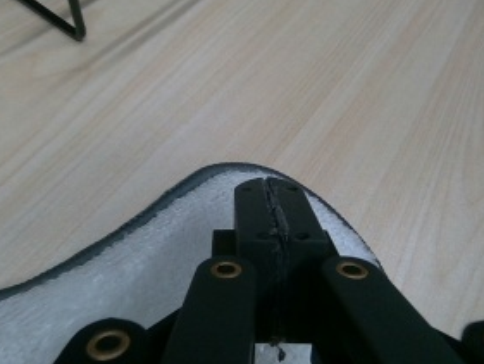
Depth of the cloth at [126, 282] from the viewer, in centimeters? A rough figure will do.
Approx. 10 centimeters
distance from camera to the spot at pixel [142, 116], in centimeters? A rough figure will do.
Approx. 16 centimeters
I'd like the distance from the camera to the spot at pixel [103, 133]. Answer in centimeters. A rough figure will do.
Approx. 15 centimeters
